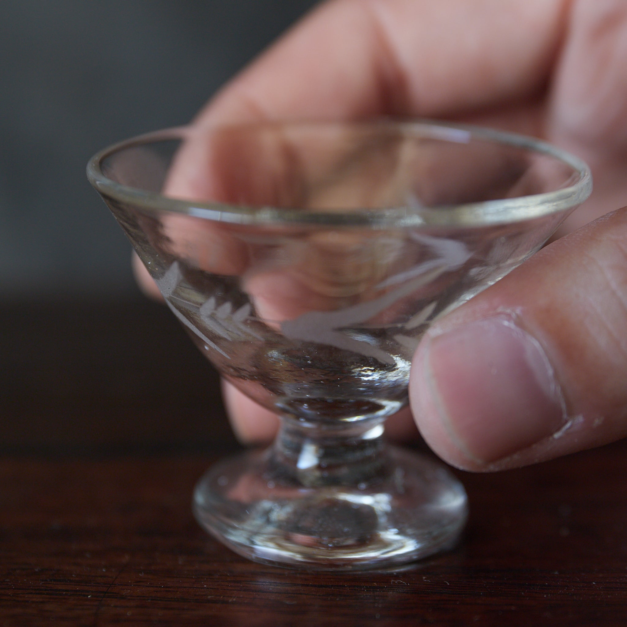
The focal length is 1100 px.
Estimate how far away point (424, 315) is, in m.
0.121
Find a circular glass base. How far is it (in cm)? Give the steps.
Location: (333, 513)
Edges: (193, 511), (464, 516)
Apparent span = √((464 - 193)² + (516 - 511)²) = 271 px
Real span ≈ 3.3 cm
Depth = focal length · real span / apparent span = 1100 · 3.3 / 271 = 13.4 cm
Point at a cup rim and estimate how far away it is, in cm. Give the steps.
Location: (369, 214)
Edges: (95, 187), (591, 187)
Apparent span = 591 - 95 = 496 px
Real span ≈ 5.0 cm
Depth = focal length · real span / apparent span = 1100 · 5.0 / 496 = 11.1 cm
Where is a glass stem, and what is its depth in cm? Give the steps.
Location: (330, 451)
Edges: (271, 450), (384, 452)
Apparent span = √((384 - 271)² + (452 - 450)²) = 113 px
Real span ≈ 1.4 cm
Depth = focal length · real span / apparent span = 1100 · 1.4 / 113 = 13.6 cm
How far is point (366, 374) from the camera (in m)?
0.122
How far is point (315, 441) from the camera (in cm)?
13.8
